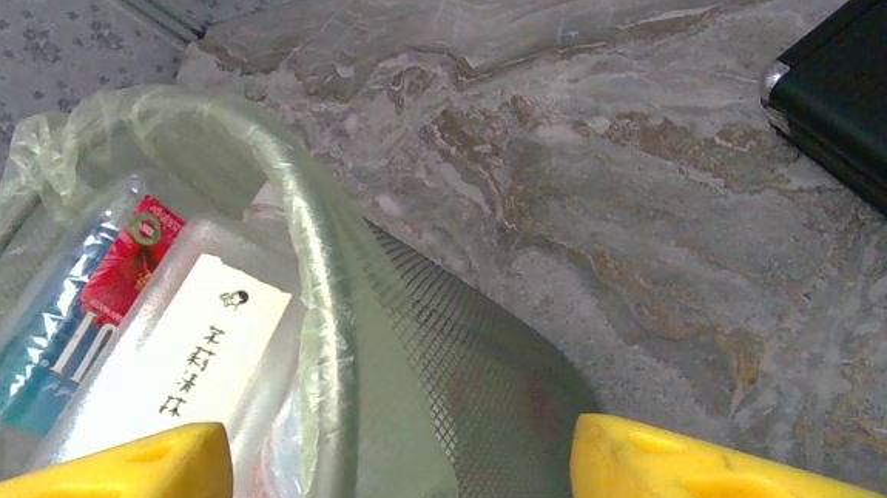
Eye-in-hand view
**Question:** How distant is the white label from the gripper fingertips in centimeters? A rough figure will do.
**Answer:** 11

